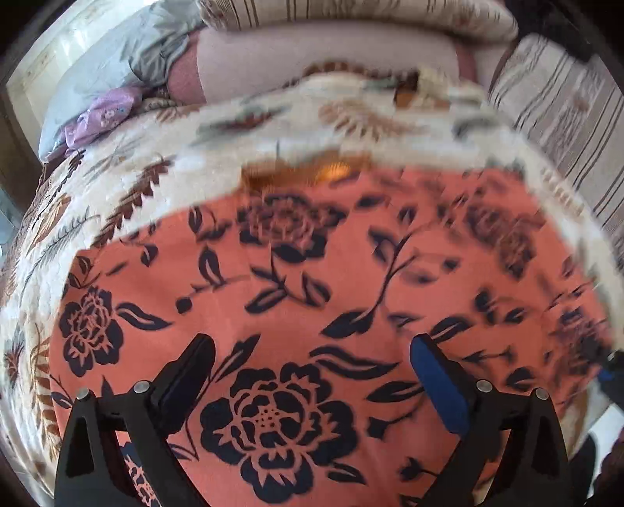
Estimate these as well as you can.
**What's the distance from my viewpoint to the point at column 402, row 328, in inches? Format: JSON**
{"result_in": 4.7}

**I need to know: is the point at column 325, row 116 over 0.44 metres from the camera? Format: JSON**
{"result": false}

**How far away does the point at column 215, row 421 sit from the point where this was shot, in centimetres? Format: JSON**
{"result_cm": 9.5}

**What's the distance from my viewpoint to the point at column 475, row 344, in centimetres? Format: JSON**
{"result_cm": 10.9}

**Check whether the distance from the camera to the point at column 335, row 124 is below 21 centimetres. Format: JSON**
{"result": false}

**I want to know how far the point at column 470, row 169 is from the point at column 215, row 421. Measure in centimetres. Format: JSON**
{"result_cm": 33.9}

